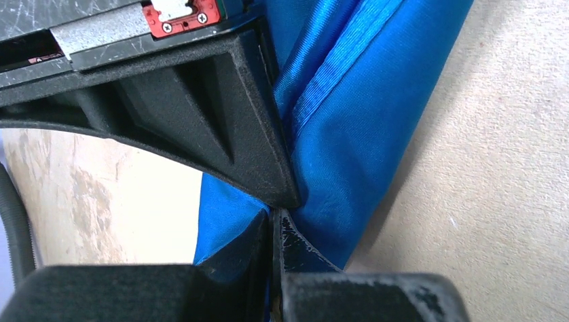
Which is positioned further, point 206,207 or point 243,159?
point 206,207

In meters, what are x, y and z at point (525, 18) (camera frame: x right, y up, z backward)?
(0.077, 0.046, -0.091)

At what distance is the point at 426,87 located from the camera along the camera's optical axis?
4.04 inches

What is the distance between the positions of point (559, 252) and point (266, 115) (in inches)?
4.25

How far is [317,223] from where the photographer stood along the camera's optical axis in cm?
12.7

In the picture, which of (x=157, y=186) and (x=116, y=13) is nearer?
(x=116, y=13)

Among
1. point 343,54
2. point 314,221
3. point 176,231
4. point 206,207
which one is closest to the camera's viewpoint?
point 343,54

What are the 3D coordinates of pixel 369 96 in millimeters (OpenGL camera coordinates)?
(30, 23, -103)

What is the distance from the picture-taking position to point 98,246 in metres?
0.293

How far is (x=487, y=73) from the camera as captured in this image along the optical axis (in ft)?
0.324

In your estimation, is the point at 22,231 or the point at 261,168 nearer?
the point at 261,168

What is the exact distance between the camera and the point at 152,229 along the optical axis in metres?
0.232

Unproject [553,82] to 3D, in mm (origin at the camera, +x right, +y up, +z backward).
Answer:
(85, 25, -90)

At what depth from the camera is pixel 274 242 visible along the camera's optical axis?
3.97 inches

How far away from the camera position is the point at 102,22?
0.254ft

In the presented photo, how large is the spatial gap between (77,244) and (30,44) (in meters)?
0.310

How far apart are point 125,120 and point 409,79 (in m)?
0.103

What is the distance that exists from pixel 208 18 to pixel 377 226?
4.11 inches

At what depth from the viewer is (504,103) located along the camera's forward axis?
9.7 centimetres

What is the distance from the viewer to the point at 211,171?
0.118 metres

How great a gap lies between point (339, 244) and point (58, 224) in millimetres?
367

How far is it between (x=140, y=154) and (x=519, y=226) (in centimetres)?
23.3

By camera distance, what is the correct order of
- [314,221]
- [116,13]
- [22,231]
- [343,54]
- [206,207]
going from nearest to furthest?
[116,13]
[343,54]
[314,221]
[206,207]
[22,231]
